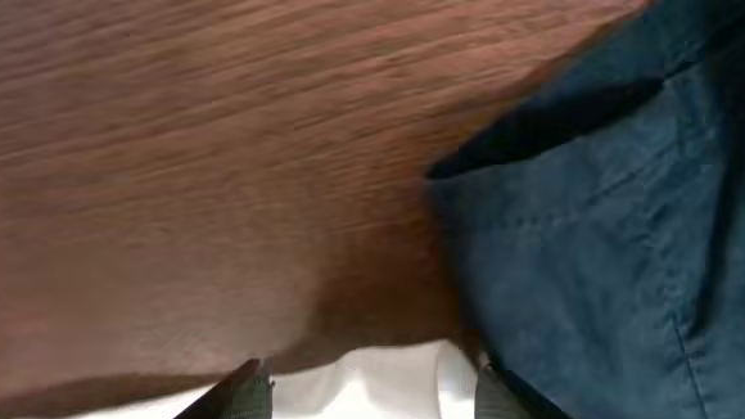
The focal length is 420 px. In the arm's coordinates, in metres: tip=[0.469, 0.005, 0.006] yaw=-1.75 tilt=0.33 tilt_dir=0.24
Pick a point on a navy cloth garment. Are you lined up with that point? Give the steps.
Navy cloth garment: at (612, 197)
Going straight down, the gripper lands at: (379, 357)
Offset right in the image ~ 0.052 m
Offset up in the image ~ 0.043 m
Image right, in the arm's axes = (cos(yaw), sin(yaw)) = (cos(-1.75), sin(-1.75)) = (-0.178, -0.984)
Image up, in the arm's axes = (-sin(yaw), cos(yaw)) = (0.984, -0.178)
Move = offset right * image right + offset up * image up = 0.052 * (-0.178, -0.984) + 0.043 * (0.984, -0.178) = (0.033, -0.059) m
Target = tip + move = (0.469, 0.005) + (0.033, -0.059) = (0.502, -0.054) m
Distance to move = sqrt(0.033**2 + (-0.059)**2) = 0.068 m
Lined up (within 0.02 m)? 0.068 >= 0.02, so no
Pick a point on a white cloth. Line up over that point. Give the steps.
White cloth: at (378, 406)
Going straight down, the gripper lands at: (379, 357)
Offset right in the image ~ 0.000 m
Offset up in the image ~ -0.013 m
Image right, in the arm's axes = (cos(yaw), sin(yaw)) = (cos(-1.75), sin(-1.75)) = (-0.178, -0.984)
Image up, in the arm's axes = (-sin(yaw), cos(yaw)) = (0.984, -0.178)
Move = offset right * image right + offset up * image up = 0.000 * (-0.178, -0.984) + (-0.013) * (0.984, -0.178) = (-0.013, 0.002) m
Target = tip + move = (0.469, 0.005) + (-0.013, 0.002) = (0.456, 0.007) m
Distance to move = sqrt((-0.013)**2 + 0.002**2) = 0.013 m
Lined up to begin with (within 0.02 m)? 0.013 < 0.02, so yes
